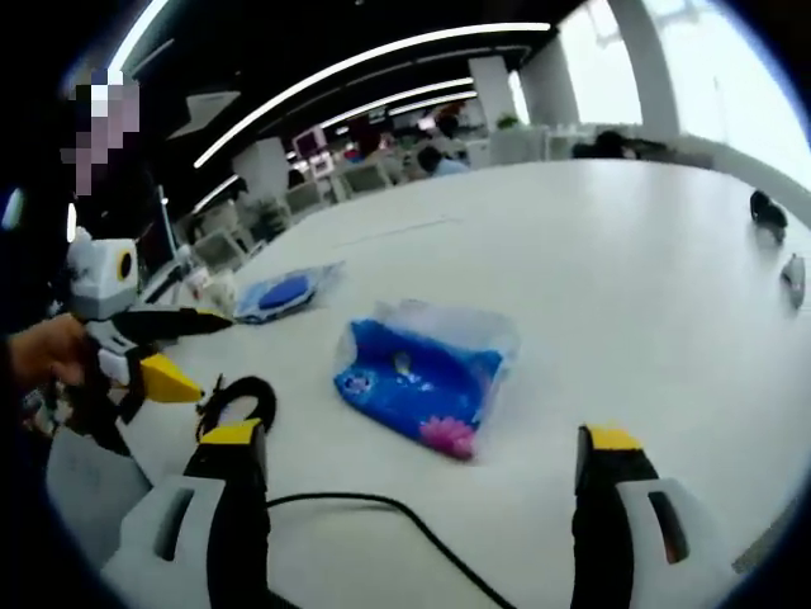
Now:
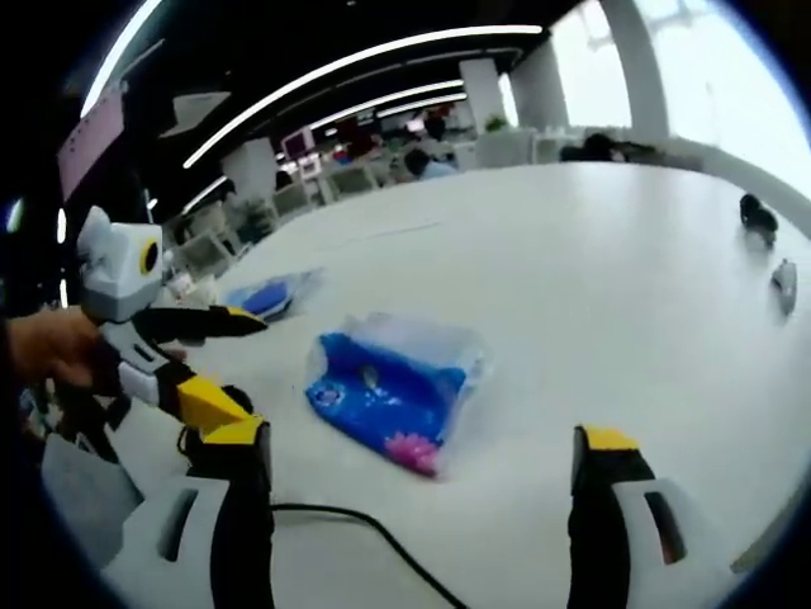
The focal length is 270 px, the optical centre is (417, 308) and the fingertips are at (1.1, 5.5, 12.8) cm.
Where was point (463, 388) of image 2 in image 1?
[499, 370]
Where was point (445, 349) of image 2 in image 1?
[473, 336]
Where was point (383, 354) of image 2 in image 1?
[418, 340]
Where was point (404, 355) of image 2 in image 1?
[439, 341]
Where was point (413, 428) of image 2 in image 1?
[448, 412]
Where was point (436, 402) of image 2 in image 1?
[470, 386]
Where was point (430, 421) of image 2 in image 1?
[465, 405]
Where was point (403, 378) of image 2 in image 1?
[437, 364]
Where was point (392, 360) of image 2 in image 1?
[427, 346]
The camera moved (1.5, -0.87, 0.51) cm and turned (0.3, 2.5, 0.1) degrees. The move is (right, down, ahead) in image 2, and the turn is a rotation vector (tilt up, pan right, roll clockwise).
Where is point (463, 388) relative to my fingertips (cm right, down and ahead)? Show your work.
Match in image 1: (499, 370)
Lens distortion: too large to triangulate
Depth ~ 15.3 cm
Right of the camera ~ 2.7 cm
Down from the camera ~ 4.7 cm
From the fingertips = (right, down, depth) - fingertips = (2.7, 4.7, 15.3) - (1.1, 5.5, 12.8) = (1.6, -0.8, 2.5) cm
Between the fingers? no
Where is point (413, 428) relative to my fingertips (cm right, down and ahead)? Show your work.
Match in image 1: (448, 412)
Lens distortion: too large to triangulate
Depth ~ 16.1 cm
Right of the camera ~ -0.2 cm
Down from the camera ~ 7.6 cm
From the fingertips = (right, down, depth) - fingertips = (-0.2, 7.6, 16.1) - (1.1, 5.5, 12.8) = (-1.3, 2.1, 3.3) cm
Between the fingers? no
